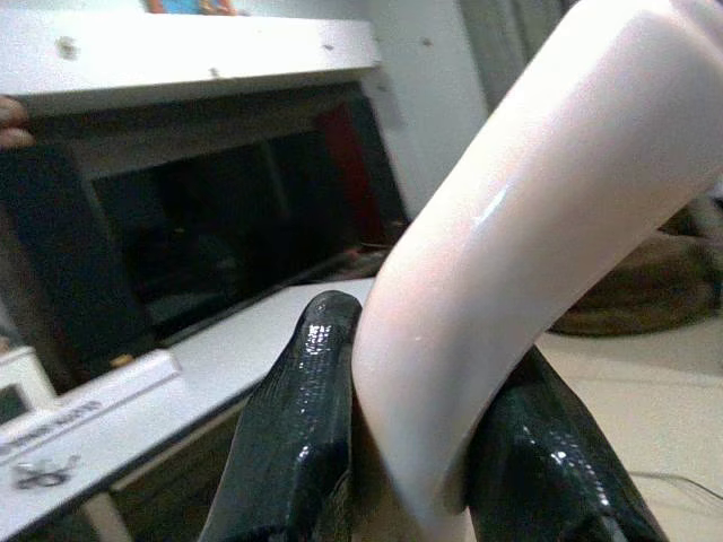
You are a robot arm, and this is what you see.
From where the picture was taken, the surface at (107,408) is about 99.7 centimetres away.
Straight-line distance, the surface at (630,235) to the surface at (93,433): 111.3 centimetres.
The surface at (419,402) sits 6.2 centimetres from the camera.
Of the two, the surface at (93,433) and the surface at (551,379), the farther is the surface at (93,433).
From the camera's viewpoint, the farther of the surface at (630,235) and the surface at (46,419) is the surface at (46,419).
